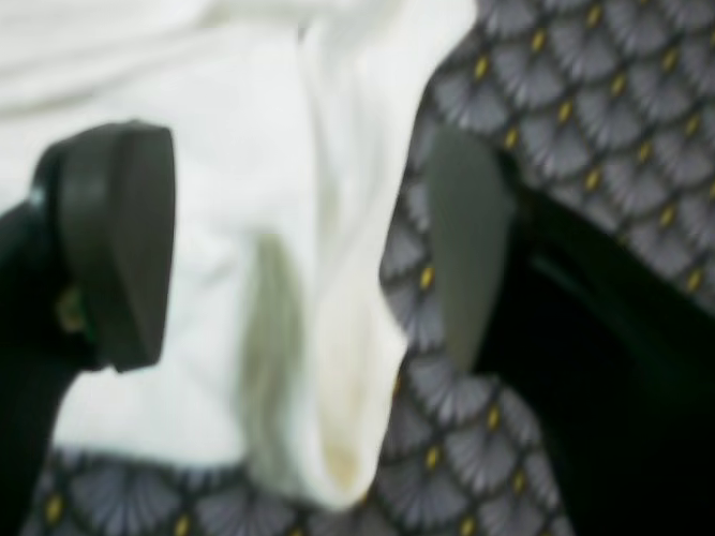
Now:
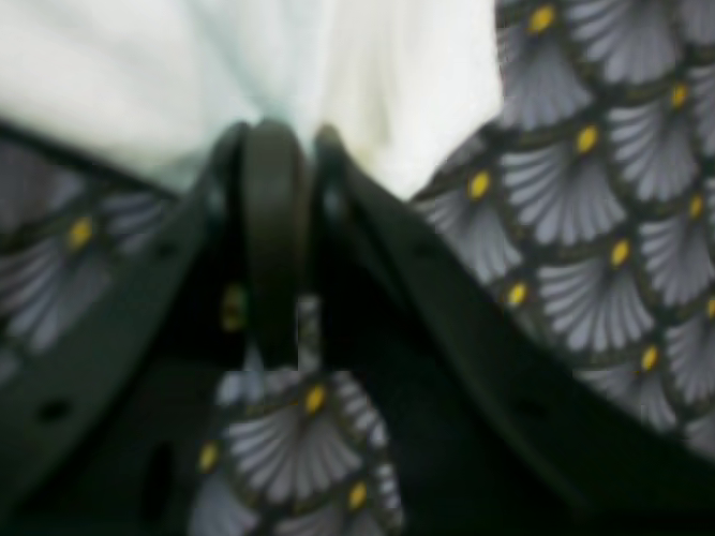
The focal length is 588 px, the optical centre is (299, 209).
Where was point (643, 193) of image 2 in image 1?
[474, 485]
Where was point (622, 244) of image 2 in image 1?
[464, 522]
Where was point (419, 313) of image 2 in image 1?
on the gripper
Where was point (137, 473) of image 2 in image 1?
on the gripper
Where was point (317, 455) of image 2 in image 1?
out of view
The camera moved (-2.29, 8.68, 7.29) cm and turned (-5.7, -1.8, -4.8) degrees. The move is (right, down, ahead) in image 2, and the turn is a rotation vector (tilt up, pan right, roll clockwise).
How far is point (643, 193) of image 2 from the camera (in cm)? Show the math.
Same point in image 1: (474, 485)
Lens distortion: small
Without the rotation = (474, 485) rotated by (5.7, 1.8, 4.8) degrees = (466, 432)
Parallax in y = 432 - 193 = 239 px
Pixels from centre = 432 - 209 = 223 px
Depth = (focal length · move down - pixels from centre · move ahead) / parallax = (588 · 8.68 - 223 · 7.29) / 239 = (5103.84 - 1625.67) / 239 = 3478.17 / 239 = 14.6 cm
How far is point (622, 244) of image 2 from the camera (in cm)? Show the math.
Same point in image 1: (464, 522)
Lens distortion: small
Without the rotation = (464, 522) rotated by (5.7, 1.8, 4.8) degrees = (452, 465)
Parallax in y = 465 - 244 = 221 px
Pixels from centre = 465 - 209 = 256 px
Depth = (focal length · move down - pixels from centre · move ahead) / parallax = (588 · 8.68 - 256 · 7.29) / 221 = (5103.84 - 1866.24) / 221 = 3237.6 / 221 = 14.6 cm
